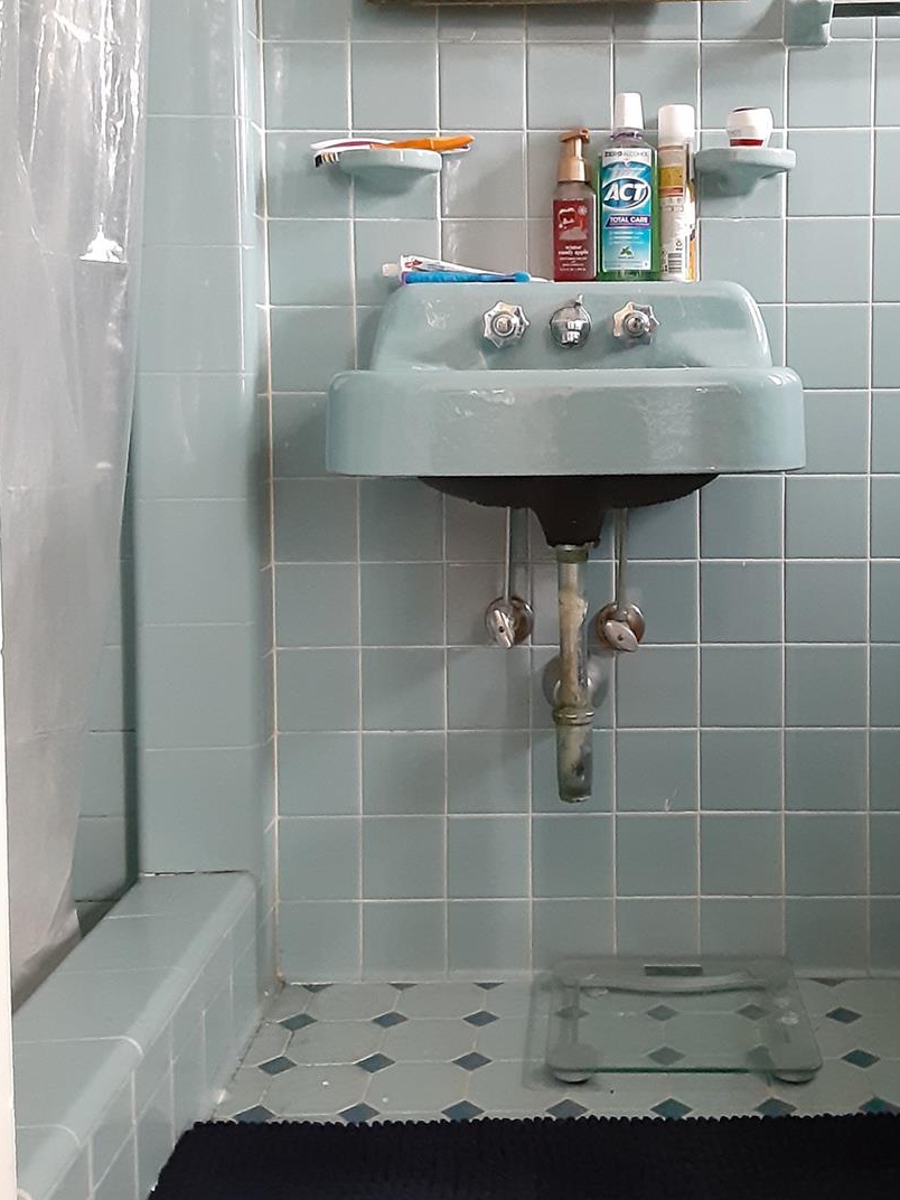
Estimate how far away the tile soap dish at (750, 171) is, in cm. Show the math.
Edges: (693, 167), (794, 167)
Actual size ≈ 12.5 cm
Size in pixels = 794 − 693 = 101 px
Focal length ≈ 1340 px
Depth = focal length × actual size ÷ size in pixels = 1340 × 12.5 ÷ 101 = 165.8 cm
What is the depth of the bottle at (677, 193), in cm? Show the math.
Edges: (676, 104), (678, 282)
Actual size ≈ 22.1 cm
Size in pixels = √((678 − 676)² + (282 − 104)²) = 178 px
Depth = focal length × actual size ÷ size in pixels = 1340 × 22.1 ÷ 178 = 166.4 cm
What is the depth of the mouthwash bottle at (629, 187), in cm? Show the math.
Edges: (627, 93), (626, 281)
Actual size ≈ 23.2 cm
Size in pixels = √((627 − 626)² + (281 − 93)²) = 188 px
Depth = focal length × actual size ÷ size in pixels = 1340 × 23.2 ÷ 188 = 165.4 cm
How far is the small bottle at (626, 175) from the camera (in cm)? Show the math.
Edges: (626, 93), (626, 281)
Actual size ≈ 23.2 cm
Size in pixels = 281 − 93 = 188 px
Depth = focal length × actual size ÷ size in pixels = 1340 × 23.2 ÷ 188 = 165.4 cm
